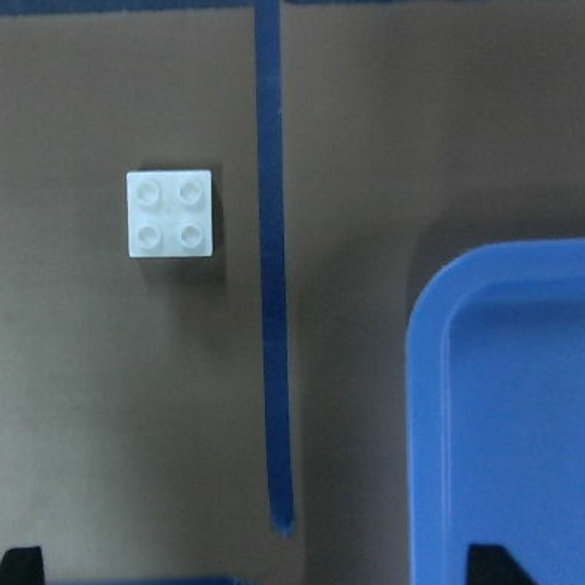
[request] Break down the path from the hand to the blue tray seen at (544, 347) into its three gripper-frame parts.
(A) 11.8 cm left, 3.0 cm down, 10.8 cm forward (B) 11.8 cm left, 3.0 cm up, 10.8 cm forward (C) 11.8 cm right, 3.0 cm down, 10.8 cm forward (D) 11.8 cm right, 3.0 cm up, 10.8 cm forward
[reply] D
